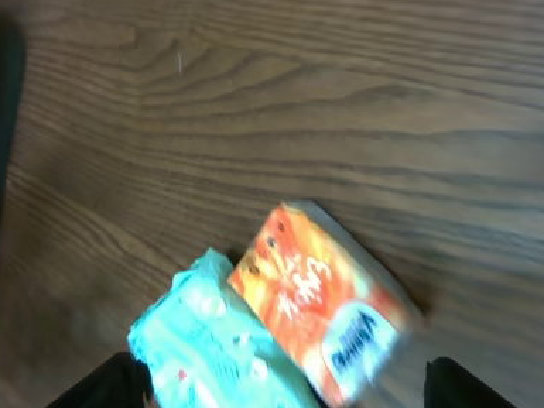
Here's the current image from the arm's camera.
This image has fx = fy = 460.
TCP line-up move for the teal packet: Left 0.027 m, then down 0.099 m.
